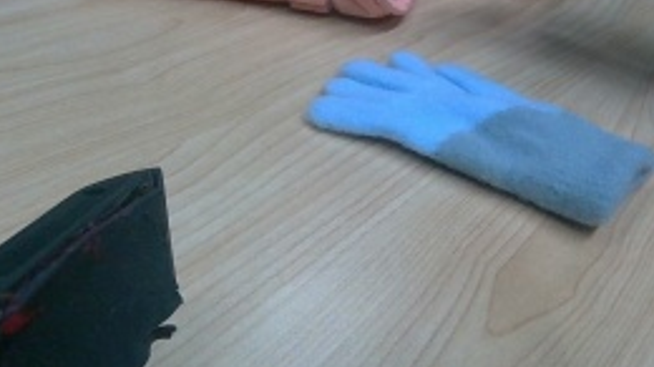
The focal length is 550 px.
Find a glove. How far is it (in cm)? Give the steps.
Pixel: (481, 129)
Opposite edges: (336, 77), (635, 189)
Size in the image = sqrt((635 - 336)**2 + (189 - 77)**2) = 319 px
Physical size ~ 13.1 cm
Distance = focal length * physical size / size in the image = 550 * 13.1 / 319 = 22.6 cm
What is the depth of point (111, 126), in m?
0.208
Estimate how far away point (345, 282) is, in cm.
16.2
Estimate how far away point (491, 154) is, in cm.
20.2
